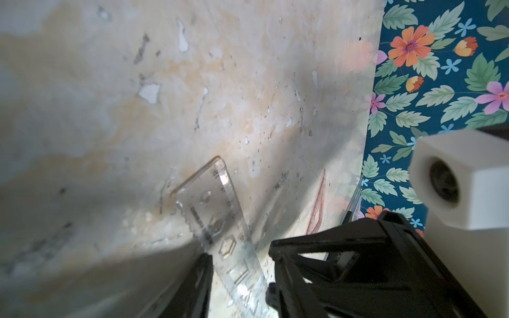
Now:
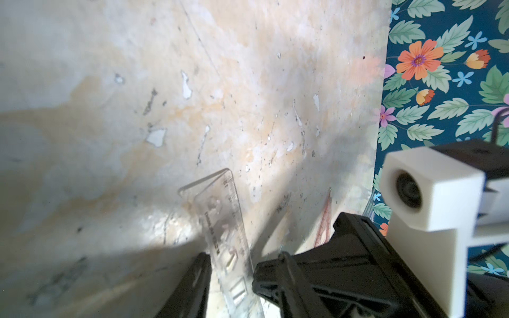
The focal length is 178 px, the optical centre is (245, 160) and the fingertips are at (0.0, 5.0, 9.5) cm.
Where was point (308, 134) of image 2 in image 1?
[306, 112]
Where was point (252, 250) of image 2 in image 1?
[250, 226]
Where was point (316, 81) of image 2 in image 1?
[315, 55]
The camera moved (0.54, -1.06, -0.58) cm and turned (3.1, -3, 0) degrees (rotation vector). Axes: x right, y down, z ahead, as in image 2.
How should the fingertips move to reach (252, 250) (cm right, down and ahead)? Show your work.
Match in image 1: (250, 226)
Lens distortion: small, but non-square pixels can throw off triangulation
Depth by eye ≈ 12.9 cm
Right of the camera ≈ 0.5 cm
Down from the camera ≈ 6.1 cm
From the fingertips = (right, down, depth) - fingertips = (0.5, 6.1, 12.9) - (0.0, 5.0, 9.5) = (0.5, 1.1, 3.4) cm
Between the fingers? no
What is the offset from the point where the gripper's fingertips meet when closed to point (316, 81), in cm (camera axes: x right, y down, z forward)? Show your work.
Match in image 1: (315, 55)
Lens distortion: small, but non-square pixels can throw off triangulation
Depth by eye ≈ 17.3 cm
Right of the camera ≈ 6.9 cm
Down from the camera ≈ -7.2 cm
From the fingertips = (right, down, depth) - fingertips = (6.9, -7.2, 17.3) - (0.0, 5.0, 9.5) = (6.9, -12.2, 7.8) cm
Between the fingers? no
